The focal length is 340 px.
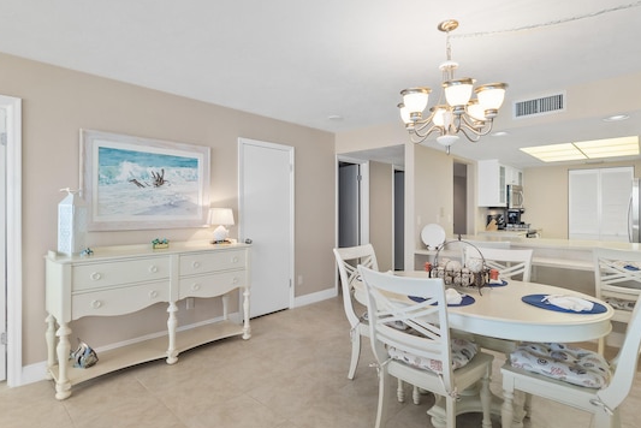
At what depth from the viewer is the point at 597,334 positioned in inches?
60.6

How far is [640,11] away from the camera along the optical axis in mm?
1788

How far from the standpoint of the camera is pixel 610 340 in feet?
10.2

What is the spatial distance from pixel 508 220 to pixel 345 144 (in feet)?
11.8

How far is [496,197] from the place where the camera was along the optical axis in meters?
5.20

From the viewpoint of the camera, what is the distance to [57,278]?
2.34 metres

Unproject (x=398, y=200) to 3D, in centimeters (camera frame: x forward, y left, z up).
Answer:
(610, -143, 26)

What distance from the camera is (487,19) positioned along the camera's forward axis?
6.24 feet

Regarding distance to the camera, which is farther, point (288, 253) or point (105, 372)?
point (288, 253)

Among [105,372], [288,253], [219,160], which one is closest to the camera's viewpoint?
[105,372]

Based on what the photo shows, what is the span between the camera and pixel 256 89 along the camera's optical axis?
3102 millimetres

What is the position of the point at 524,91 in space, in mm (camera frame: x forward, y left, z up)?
(2992, -1852, 1106)

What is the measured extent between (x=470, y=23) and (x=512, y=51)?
1.72 ft

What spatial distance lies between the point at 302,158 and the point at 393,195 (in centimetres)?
210

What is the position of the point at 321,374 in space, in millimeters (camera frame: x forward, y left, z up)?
(2608, -12, -1233)

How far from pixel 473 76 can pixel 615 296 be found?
218cm

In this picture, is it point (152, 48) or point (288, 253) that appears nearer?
point (152, 48)

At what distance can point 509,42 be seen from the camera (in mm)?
2146

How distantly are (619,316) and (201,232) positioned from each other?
12.1 ft

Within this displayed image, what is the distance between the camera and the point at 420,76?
8.83 feet

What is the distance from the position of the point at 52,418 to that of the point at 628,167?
7873 millimetres

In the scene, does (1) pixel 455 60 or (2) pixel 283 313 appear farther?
(2) pixel 283 313

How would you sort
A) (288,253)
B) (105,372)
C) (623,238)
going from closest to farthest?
1. (105,372)
2. (288,253)
3. (623,238)
